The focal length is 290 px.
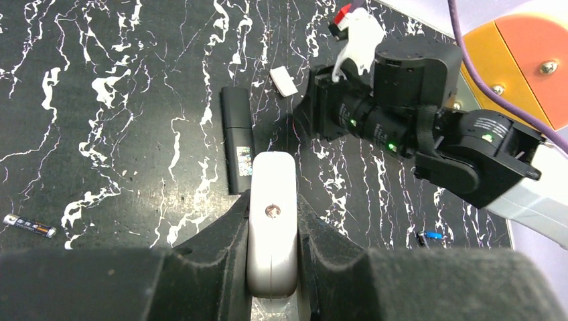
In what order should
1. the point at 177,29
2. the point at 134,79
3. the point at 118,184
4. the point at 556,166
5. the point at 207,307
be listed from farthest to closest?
the point at 177,29 → the point at 134,79 → the point at 118,184 → the point at 556,166 → the point at 207,307

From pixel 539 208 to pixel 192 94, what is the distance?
393mm

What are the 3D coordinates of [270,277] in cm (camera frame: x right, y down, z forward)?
(-0.3, 3.9, 9.7)

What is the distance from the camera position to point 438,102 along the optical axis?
0.253 meters

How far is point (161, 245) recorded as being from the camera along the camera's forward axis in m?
0.337

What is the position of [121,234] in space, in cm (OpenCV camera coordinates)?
(-17.6, 7.9, 32.1)

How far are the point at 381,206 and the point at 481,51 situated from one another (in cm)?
33.3

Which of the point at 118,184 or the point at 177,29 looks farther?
the point at 177,29

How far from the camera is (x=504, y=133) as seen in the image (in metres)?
0.251

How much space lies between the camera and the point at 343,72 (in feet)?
1.102

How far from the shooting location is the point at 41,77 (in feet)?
1.048

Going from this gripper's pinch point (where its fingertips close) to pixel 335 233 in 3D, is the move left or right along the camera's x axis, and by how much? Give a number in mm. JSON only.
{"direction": "right", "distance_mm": 21}

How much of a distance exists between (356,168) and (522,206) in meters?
0.270

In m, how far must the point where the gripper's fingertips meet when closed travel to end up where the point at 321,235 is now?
0.063

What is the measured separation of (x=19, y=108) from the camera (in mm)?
304

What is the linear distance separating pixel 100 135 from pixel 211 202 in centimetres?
15.2

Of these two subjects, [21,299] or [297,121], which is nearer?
[21,299]

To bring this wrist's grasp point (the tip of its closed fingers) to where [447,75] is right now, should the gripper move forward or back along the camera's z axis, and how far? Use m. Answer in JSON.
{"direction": "forward", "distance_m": 0.085}

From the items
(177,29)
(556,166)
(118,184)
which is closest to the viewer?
(556,166)

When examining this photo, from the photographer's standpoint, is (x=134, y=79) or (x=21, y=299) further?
(x=134, y=79)

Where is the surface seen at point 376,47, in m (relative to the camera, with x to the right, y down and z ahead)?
(0.090, -0.106, 0.264)

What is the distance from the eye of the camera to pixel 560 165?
23.3 cm

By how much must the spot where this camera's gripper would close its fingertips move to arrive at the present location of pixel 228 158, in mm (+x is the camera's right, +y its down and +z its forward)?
(-66, -25, 244)

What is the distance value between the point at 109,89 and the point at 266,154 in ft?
1.054

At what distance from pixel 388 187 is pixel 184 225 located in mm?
362

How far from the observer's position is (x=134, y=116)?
1.167 feet

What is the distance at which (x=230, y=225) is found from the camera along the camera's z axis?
0.098m
